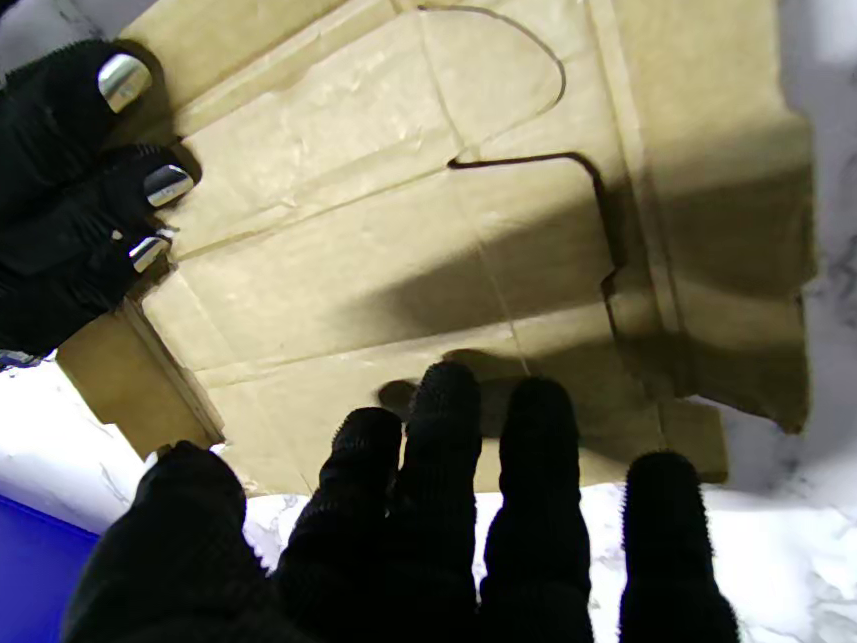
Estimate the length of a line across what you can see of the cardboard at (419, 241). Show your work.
True span ≈ 14.9 cm
Opposite edges: (175, 241), (810, 241)
Span in the image = 810 − 175 = 635 px
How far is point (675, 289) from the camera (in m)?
0.112
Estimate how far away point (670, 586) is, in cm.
10.5
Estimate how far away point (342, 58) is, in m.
0.112
